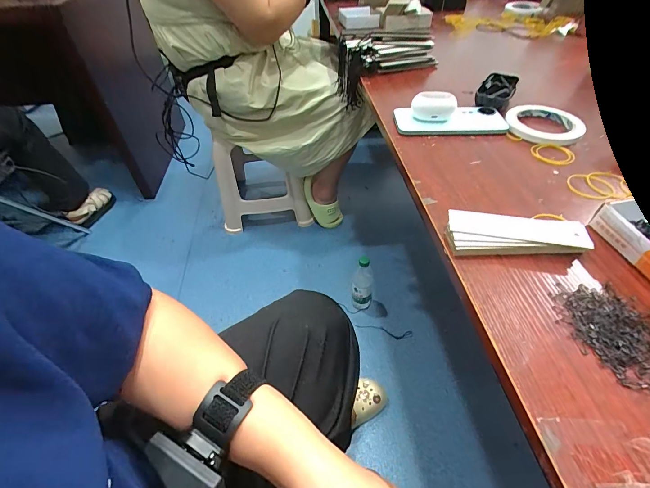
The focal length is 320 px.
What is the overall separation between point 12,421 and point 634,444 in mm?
343

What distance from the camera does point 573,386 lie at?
225 millimetres

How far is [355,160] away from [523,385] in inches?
57.07

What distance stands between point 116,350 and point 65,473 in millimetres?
99

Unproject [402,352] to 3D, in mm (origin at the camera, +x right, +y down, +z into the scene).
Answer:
(244, 342, 1001)

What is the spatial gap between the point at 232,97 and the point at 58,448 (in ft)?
3.095

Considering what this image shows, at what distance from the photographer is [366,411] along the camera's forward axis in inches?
32.73

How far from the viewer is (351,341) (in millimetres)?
413

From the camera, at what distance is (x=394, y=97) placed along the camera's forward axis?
0.639 metres

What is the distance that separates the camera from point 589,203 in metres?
0.359

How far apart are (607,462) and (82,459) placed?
294mm

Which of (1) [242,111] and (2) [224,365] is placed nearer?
(2) [224,365]

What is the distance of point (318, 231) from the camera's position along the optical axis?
1.397 meters

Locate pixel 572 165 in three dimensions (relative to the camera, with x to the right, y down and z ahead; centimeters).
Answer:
(32.4, -10.2, 41.7)

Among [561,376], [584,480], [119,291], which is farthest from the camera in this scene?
[119,291]

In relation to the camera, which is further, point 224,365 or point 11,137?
point 11,137

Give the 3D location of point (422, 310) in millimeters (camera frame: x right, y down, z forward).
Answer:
(341, 235, 1117)

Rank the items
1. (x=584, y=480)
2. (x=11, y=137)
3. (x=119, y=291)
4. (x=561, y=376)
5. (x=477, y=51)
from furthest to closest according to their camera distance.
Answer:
1. (x=11, y=137)
2. (x=477, y=51)
3. (x=119, y=291)
4. (x=561, y=376)
5. (x=584, y=480)

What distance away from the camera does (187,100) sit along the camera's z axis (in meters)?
1.041

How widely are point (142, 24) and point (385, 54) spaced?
1.057 metres

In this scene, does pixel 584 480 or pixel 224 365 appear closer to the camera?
pixel 584 480

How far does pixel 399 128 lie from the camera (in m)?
0.479

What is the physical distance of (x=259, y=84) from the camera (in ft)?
2.989
